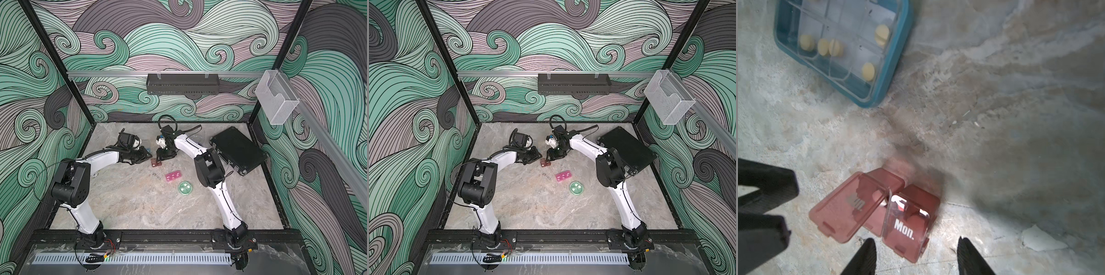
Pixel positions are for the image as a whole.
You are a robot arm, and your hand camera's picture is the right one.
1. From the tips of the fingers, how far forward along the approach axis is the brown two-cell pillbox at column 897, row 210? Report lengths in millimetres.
The brown two-cell pillbox at column 897, row 210 lies ahead of the gripper tips, along the gripper axis, by 17 mm.
